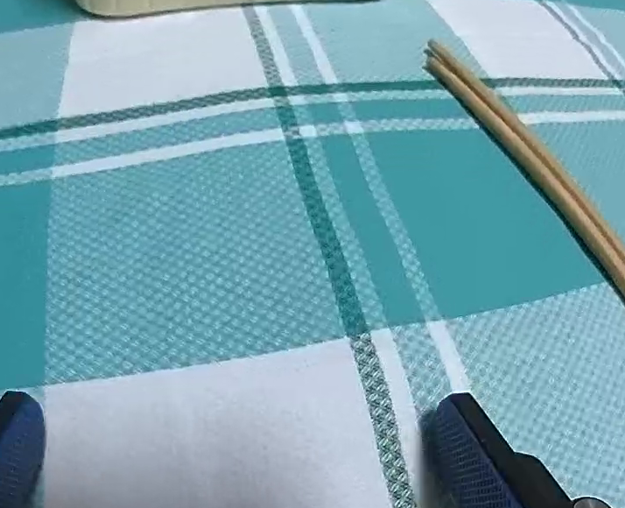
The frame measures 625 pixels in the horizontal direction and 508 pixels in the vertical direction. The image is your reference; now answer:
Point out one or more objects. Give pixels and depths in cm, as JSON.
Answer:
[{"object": "checked cloth", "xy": [151, 234], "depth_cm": 14.7}]

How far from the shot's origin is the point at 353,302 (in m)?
0.14

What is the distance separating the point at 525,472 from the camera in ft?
0.28

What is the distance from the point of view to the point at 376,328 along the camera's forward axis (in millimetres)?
137

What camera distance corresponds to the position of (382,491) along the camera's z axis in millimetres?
112

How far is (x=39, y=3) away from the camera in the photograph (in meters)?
0.22

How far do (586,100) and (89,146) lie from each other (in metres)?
0.21

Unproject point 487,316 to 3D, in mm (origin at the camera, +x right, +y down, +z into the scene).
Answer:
(48, 17, 143)

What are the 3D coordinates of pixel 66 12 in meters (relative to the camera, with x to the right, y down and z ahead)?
(-0.112, -0.114, 0.215)

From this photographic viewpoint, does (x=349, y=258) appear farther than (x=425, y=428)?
Yes

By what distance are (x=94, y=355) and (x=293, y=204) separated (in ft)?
0.23

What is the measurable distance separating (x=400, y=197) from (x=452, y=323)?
0.04m

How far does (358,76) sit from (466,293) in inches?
3.87

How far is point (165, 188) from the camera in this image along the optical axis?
157mm

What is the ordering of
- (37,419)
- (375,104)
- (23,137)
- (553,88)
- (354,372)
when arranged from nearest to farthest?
(37,419)
(354,372)
(23,137)
(375,104)
(553,88)

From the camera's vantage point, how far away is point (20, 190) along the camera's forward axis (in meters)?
0.15

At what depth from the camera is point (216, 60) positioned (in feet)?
0.65

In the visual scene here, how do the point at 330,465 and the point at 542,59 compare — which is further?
the point at 542,59
